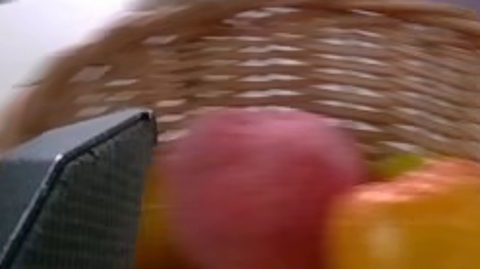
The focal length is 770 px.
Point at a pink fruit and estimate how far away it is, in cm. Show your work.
Pixel: (256, 175)
Endpoints: (169, 201), (333, 201)
Size in the image = 333 - 169 = 164 px
Physical size ≈ 4.9 cm
Distance from the camera = focal length * physical size / size in the image = 770 * 4.9 / 164 = 23.0 cm
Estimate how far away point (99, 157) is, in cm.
8.3
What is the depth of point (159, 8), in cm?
27.2
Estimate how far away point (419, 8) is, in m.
0.29
